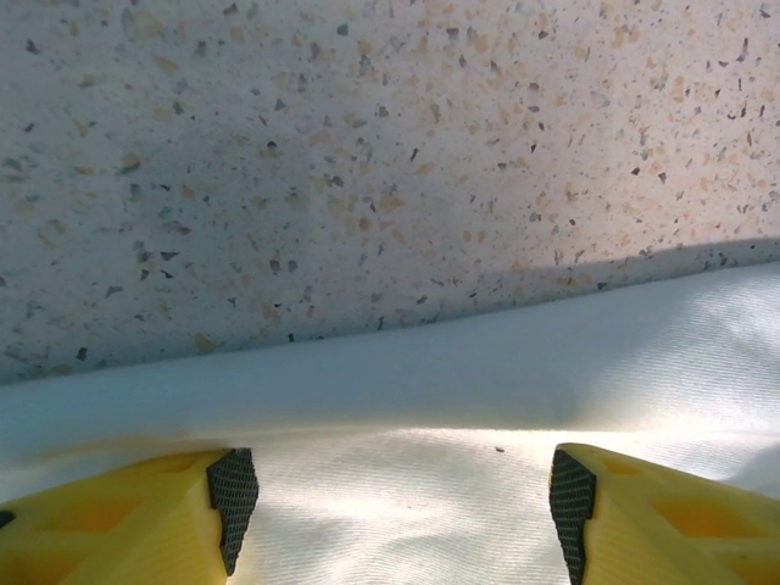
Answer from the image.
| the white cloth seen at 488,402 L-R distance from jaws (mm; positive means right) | 19 |
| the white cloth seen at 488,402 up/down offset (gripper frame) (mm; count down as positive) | -8 |
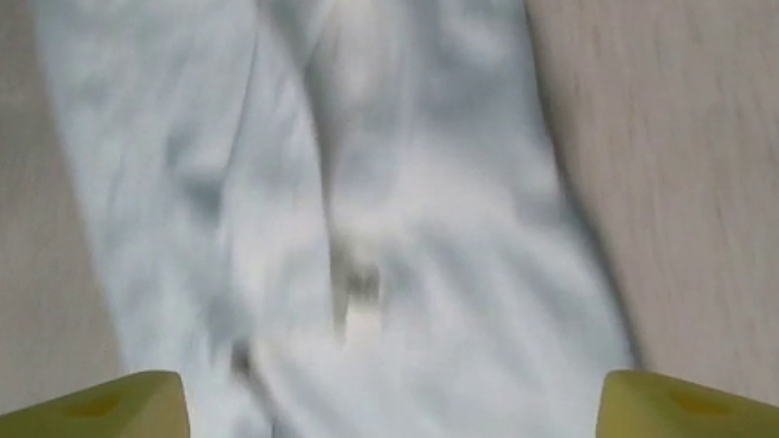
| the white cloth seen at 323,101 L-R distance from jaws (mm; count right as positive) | -27 |
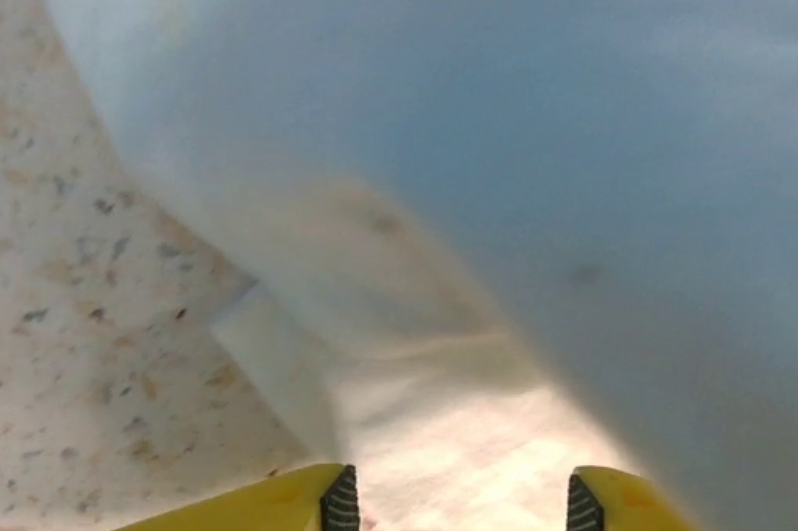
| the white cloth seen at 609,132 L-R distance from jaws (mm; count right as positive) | 25 |
